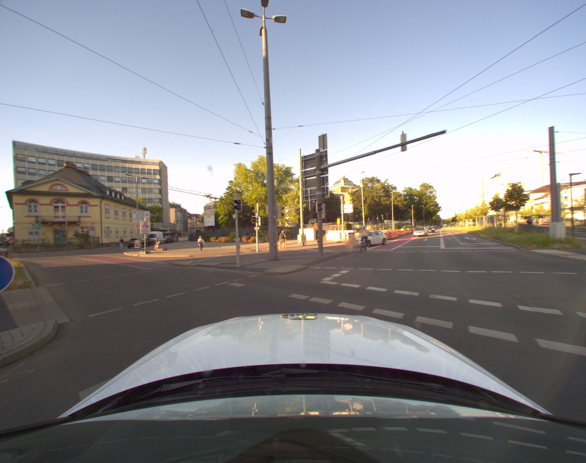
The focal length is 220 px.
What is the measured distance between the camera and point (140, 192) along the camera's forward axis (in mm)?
72780

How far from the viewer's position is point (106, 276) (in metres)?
9.49

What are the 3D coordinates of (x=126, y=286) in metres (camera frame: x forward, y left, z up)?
(7.13, 5.57, -1.81)

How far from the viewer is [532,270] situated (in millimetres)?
6860

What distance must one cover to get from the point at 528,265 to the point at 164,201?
92.2 m

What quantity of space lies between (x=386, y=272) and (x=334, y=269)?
1.92 meters

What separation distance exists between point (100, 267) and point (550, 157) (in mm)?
31424

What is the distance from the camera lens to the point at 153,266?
40.3ft

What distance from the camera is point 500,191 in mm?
31371

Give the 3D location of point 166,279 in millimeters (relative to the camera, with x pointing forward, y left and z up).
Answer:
(8225, 4880, -1806)

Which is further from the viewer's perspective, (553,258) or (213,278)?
(553,258)

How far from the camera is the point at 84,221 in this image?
122 ft

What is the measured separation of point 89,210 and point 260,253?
125ft

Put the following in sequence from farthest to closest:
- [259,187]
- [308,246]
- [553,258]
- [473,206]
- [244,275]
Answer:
[473,206] > [259,187] > [308,246] > [553,258] > [244,275]

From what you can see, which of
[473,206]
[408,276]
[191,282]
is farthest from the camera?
[473,206]

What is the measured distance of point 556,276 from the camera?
235 inches

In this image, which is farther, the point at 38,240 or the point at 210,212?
the point at 210,212

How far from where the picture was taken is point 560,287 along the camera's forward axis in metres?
4.90

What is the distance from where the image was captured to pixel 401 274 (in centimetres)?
717

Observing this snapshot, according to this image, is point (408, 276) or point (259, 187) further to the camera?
point (259, 187)

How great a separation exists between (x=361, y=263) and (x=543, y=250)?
31.0 feet

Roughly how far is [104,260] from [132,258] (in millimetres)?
1829

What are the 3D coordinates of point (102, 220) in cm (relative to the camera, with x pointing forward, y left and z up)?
(3929, 3494, 178)
